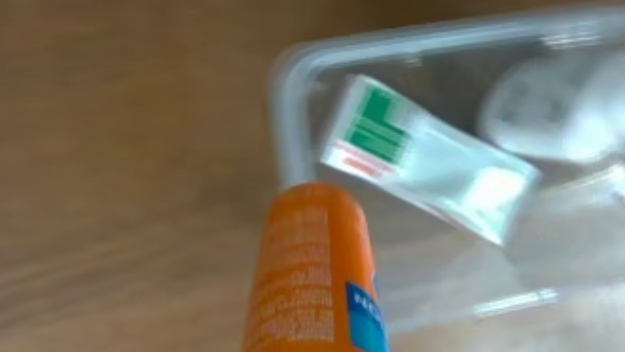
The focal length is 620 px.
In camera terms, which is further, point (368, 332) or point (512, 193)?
point (512, 193)

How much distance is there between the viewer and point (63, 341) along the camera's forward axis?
34.5 cm

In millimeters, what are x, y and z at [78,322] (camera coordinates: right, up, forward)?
(-133, -84, 346)

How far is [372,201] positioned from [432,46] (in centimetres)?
9.9

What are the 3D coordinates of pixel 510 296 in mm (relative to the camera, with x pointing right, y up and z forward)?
(132, -80, 403)

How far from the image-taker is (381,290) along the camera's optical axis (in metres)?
0.383

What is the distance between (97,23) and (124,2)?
18 millimetres

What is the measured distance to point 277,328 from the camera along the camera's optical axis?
96 mm

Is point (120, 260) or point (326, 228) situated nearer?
point (326, 228)

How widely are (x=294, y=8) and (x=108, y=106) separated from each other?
4.54 inches

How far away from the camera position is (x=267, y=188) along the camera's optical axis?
1.182ft

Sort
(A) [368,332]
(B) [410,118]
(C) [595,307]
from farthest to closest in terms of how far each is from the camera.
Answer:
(C) [595,307] → (B) [410,118] → (A) [368,332]

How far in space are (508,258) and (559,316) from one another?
2.39 inches

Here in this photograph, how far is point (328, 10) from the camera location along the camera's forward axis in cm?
35.5

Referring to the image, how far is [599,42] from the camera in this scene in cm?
39.3

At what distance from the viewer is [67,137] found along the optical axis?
0.334m

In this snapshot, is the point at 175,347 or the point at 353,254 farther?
the point at 175,347

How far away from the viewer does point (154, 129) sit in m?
0.343

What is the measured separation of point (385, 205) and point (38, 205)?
197 millimetres

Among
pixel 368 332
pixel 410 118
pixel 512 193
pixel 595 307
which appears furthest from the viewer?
pixel 595 307

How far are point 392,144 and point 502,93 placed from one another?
0.246ft

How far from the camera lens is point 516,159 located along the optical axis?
35.1 centimetres

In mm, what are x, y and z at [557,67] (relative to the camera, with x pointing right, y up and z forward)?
(127, 56, 321)
